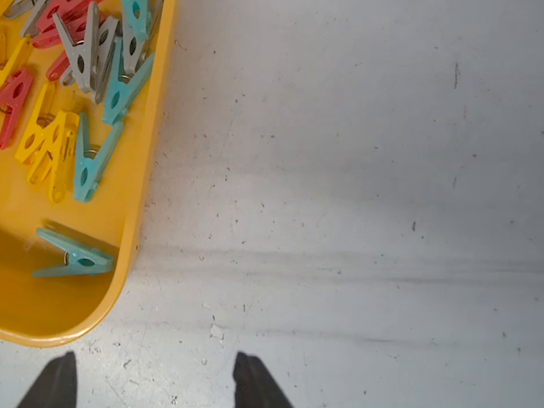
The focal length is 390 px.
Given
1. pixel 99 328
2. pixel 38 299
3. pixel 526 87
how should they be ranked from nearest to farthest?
pixel 38 299 < pixel 99 328 < pixel 526 87

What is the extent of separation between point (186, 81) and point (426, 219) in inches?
6.40

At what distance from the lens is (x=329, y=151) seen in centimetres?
25.7

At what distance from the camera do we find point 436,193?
0.854 ft

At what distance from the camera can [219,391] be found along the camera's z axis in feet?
0.818

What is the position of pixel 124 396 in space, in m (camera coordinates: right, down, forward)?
(-0.095, 0.115, 0.245)

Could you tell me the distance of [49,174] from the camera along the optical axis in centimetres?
23.7

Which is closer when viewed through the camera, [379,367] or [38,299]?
[38,299]

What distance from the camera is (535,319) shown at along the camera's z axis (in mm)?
263

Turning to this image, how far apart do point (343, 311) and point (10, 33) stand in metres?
0.290

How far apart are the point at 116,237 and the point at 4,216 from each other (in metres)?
0.085

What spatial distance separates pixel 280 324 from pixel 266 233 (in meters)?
0.051

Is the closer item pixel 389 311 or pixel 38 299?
pixel 38 299

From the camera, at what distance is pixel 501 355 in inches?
10.28

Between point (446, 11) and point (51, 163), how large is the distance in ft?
0.873

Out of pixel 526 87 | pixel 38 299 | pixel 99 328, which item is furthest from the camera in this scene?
pixel 526 87

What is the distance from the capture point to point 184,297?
0.248 metres

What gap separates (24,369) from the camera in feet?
0.786

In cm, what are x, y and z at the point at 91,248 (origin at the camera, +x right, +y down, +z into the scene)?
(-11.6, 2.8, 23.4)

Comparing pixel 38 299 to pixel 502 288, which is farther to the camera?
pixel 502 288

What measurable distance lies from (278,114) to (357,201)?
6.7 cm

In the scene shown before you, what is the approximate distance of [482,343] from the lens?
26.1cm

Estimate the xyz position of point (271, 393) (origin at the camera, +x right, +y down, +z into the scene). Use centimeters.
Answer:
(-0.1, 3.6, 8.6)
